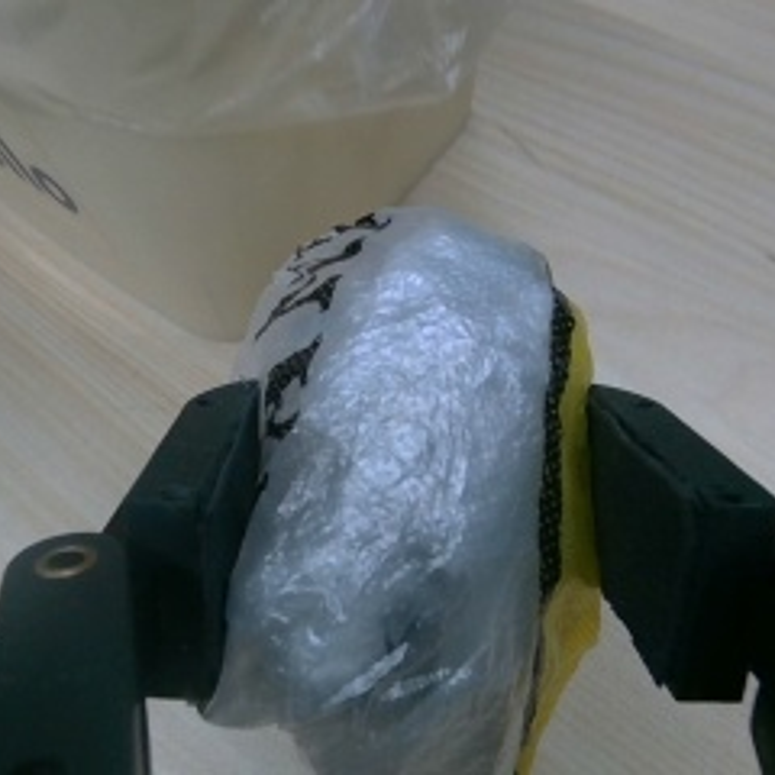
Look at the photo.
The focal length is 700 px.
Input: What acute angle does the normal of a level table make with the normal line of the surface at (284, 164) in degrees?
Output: Approx. 86°
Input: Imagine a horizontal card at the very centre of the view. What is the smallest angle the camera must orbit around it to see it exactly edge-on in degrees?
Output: Approx. 63°
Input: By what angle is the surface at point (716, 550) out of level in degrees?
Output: Approx. 46°
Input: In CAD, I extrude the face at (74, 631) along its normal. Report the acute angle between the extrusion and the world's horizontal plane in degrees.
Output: Approx. 47°
